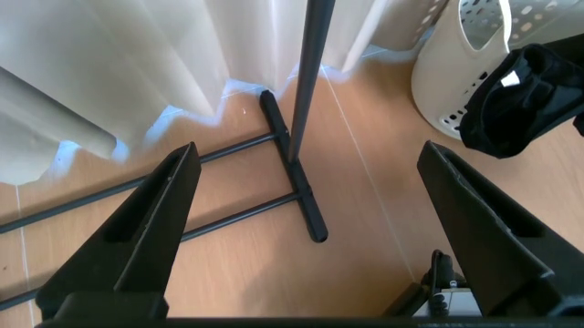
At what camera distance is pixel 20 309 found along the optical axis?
0.662m

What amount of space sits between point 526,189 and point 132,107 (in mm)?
990

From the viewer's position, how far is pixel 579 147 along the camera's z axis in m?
0.810

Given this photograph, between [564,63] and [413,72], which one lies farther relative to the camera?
[413,72]

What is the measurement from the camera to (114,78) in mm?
552

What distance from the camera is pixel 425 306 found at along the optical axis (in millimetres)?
465

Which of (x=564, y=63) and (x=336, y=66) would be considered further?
(x=336, y=66)

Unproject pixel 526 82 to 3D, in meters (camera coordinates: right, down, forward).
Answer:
(0.377, -0.128, 0.466)

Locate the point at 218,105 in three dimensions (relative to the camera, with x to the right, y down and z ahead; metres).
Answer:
(-0.178, -0.151, 0.772)

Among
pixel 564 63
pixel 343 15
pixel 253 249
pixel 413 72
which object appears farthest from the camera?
pixel 413 72

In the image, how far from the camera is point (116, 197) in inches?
28.91

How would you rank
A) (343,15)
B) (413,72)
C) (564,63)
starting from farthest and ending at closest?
(413,72), (343,15), (564,63)

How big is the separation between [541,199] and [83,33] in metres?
1.062

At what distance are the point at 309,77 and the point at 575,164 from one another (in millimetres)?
880

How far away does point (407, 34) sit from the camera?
0.772m

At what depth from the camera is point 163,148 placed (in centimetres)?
77.5

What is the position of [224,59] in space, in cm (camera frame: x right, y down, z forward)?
(-14.8, -24.5, 70.4)

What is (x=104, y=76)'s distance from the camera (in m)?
0.531

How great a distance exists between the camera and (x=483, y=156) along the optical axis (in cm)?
79.1

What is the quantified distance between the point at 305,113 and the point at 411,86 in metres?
0.531

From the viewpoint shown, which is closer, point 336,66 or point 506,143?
point 506,143

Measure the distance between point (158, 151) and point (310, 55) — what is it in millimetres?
593

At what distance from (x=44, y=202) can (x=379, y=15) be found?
0.902m
